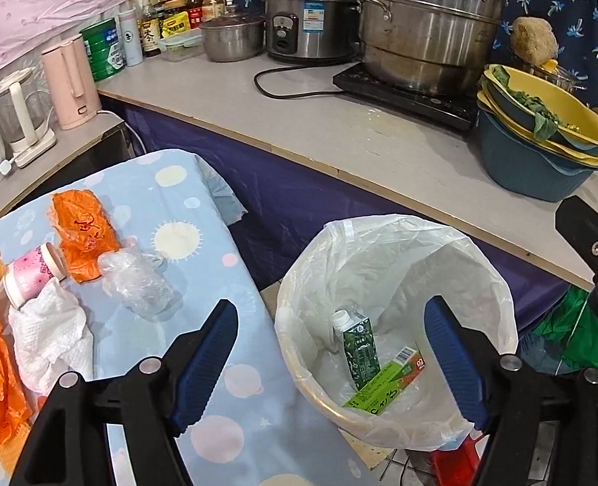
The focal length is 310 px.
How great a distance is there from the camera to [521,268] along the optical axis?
447 millimetres

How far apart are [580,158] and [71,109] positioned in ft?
3.54

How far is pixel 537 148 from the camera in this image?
30.1 cm

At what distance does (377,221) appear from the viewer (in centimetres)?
35.5

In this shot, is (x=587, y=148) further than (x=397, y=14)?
No

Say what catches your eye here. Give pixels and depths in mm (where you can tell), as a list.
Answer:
- blue cloth (247, 447): 232 mm
- pink cup (31, 276)
- lined bin (496, 284): 296 mm

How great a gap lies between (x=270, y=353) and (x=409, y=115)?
0.48 metres

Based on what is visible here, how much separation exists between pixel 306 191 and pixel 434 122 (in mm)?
277

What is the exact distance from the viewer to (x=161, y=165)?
1.565ft

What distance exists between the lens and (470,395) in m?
0.07

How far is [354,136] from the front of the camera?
0.47m

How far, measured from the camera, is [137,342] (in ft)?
0.94

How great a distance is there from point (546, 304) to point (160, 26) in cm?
131.2

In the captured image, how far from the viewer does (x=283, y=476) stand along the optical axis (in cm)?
21.5

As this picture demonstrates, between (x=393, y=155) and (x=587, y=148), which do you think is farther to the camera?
(x=393, y=155)

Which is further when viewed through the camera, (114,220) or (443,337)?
(114,220)

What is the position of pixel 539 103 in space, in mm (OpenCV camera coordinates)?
(320, -183, 297)

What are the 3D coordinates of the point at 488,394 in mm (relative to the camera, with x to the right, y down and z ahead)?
(47, 40, 62)
